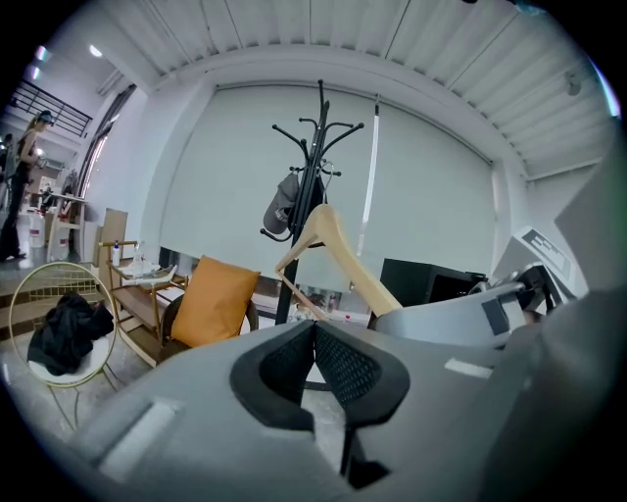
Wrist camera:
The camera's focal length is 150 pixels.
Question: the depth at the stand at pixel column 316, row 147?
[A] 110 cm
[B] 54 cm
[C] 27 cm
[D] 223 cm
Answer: B

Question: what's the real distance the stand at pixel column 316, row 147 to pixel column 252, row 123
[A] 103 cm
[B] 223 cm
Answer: A

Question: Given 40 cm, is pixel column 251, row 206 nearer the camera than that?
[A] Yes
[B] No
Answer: B

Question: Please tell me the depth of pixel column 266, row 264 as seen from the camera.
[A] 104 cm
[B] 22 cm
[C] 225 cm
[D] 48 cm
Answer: A

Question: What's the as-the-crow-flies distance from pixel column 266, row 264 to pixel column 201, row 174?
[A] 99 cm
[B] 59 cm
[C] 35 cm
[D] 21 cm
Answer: A

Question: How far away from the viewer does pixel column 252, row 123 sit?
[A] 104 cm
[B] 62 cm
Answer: A

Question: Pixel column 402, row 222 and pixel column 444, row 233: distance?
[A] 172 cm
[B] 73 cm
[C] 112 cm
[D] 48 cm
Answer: D

